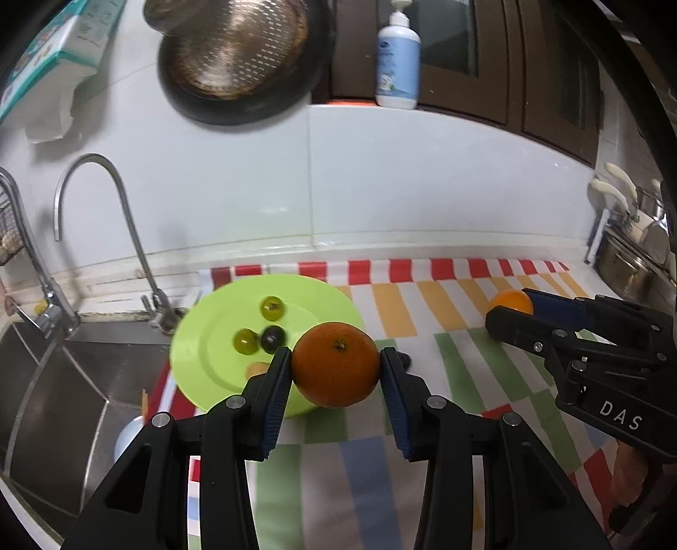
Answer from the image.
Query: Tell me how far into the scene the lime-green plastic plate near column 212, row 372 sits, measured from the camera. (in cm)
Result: 24.1 cm.
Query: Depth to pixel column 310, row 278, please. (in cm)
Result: 35.5 cm.
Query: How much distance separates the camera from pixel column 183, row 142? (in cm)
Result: 26.6 cm.
